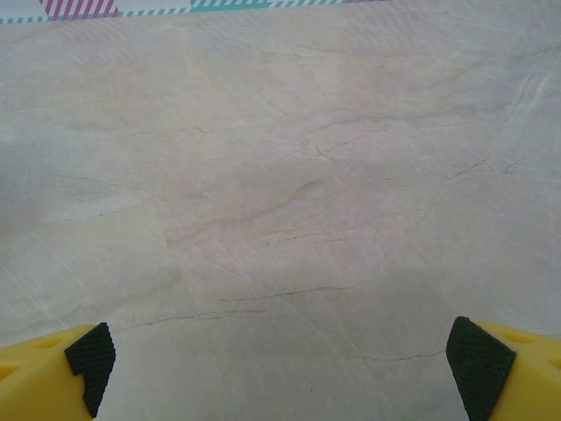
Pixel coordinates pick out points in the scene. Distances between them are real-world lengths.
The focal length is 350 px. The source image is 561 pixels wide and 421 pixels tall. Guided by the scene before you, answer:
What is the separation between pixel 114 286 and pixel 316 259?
10.4cm

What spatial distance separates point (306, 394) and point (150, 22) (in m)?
0.379

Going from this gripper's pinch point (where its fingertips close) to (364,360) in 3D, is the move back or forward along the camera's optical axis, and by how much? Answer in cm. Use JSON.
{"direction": "forward", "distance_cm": 5.2}

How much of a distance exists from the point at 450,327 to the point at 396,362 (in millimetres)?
30

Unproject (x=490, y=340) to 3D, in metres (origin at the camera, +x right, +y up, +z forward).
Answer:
(0.048, -0.029, 0.076)

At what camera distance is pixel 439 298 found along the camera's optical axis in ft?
0.521

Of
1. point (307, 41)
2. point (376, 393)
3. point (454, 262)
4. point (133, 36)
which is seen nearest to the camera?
point (376, 393)

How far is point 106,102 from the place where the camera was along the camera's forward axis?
27.4cm

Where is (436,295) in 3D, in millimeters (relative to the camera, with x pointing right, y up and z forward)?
(75, -39, 160)

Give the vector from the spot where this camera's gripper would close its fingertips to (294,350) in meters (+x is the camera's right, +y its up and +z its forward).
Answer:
(0.006, -0.025, 0.057)

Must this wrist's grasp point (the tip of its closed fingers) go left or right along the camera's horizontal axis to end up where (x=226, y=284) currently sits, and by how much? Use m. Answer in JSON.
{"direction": "left", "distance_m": 0.026}

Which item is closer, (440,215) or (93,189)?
(440,215)

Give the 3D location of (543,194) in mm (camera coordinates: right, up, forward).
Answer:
(150, 10, 191)

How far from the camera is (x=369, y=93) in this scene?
258 millimetres

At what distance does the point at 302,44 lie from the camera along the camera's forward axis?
310 millimetres

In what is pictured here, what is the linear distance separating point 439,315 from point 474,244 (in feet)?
0.151

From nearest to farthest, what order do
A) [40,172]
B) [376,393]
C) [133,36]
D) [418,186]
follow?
[376,393] < [418,186] < [40,172] < [133,36]

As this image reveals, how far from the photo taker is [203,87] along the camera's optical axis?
0.911 ft

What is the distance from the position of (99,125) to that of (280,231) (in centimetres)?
16.8

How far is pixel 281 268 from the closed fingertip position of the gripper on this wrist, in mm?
81

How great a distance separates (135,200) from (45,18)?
0.330m

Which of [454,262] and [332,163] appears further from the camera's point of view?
[332,163]

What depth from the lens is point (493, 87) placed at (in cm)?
25.4

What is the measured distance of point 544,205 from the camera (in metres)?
0.187

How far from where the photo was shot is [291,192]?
204 mm

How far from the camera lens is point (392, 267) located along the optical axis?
0.170 meters

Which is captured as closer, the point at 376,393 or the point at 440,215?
the point at 376,393
